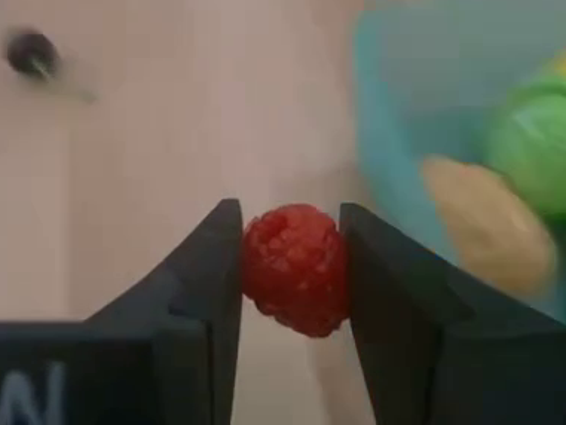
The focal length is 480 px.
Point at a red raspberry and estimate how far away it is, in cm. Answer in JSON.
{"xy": [293, 247], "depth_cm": 9.4}
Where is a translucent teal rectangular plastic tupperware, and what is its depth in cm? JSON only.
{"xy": [450, 45], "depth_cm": 19.8}
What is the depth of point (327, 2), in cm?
27.5
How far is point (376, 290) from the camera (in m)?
0.08
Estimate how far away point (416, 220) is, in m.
0.17
